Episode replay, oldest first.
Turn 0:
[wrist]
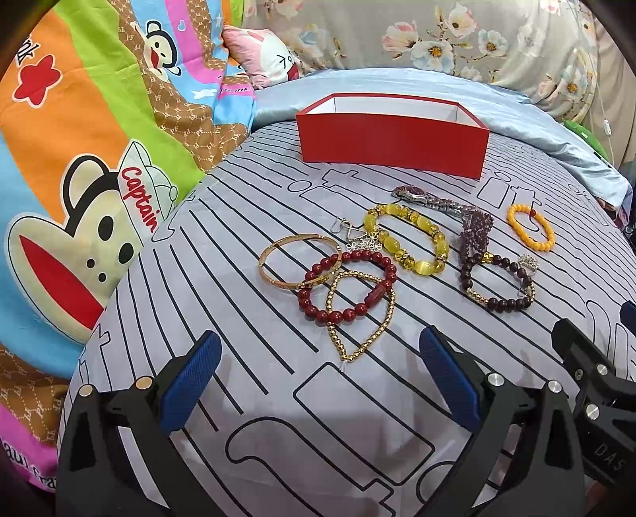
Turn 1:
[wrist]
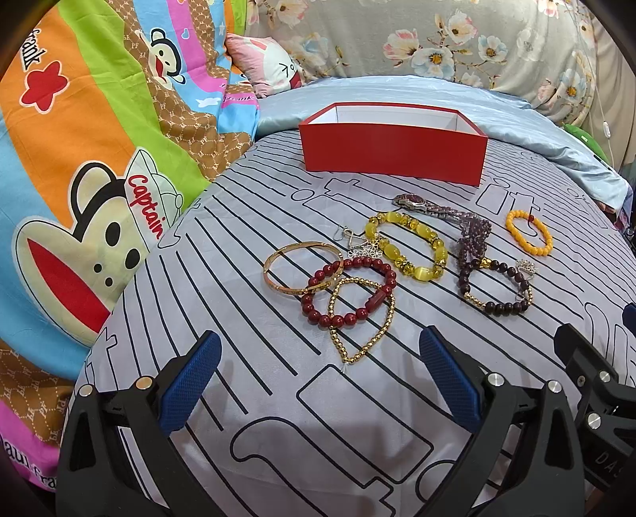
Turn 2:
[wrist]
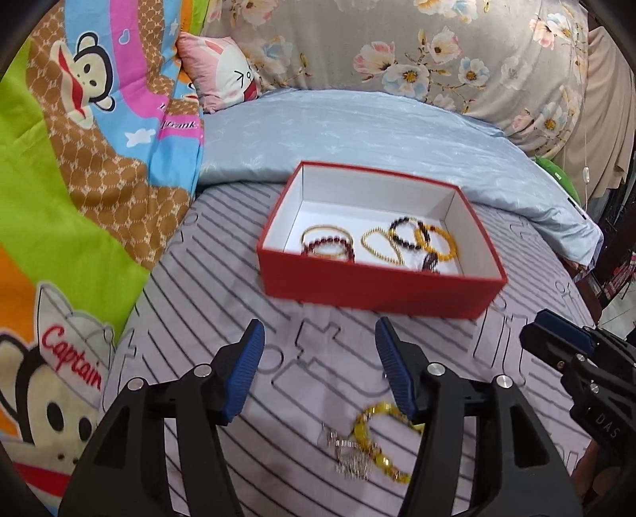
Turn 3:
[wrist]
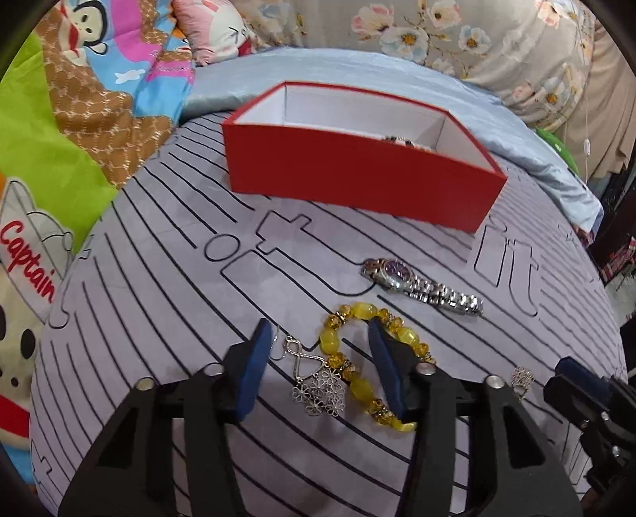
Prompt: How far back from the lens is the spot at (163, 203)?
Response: The camera is 0.184 m from the spot at (163, 203).

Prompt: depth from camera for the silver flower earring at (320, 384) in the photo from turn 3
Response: Somewhere near 0.114 m.

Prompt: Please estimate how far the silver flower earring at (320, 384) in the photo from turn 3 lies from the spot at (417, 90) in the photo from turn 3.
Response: My estimate is 0.634 m.

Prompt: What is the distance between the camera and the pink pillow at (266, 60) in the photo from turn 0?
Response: The pink pillow at (266, 60) in the photo from turn 0 sits about 0.727 m away.

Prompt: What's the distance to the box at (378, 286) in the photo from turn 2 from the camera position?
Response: Approximately 0.198 m.

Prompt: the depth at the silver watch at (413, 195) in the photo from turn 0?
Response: Somewhere near 0.213 m.

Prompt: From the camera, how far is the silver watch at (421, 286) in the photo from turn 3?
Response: Roughly 0.152 m.

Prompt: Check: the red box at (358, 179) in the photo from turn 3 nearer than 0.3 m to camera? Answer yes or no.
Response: Yes

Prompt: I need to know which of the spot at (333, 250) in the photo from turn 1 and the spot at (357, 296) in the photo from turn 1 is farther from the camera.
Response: The spot at (333, 250) in the photo from turn 1 lies farther out.

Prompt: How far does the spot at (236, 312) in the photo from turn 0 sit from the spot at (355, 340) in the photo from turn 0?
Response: Estimated: 0.080 m.

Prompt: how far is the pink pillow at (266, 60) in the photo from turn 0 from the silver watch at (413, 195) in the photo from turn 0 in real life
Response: About 0.945 m apart.

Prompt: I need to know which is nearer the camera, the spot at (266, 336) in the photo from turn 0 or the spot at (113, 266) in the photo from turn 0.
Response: I'd say the spot at (266, 336) in the photo from turn 0.

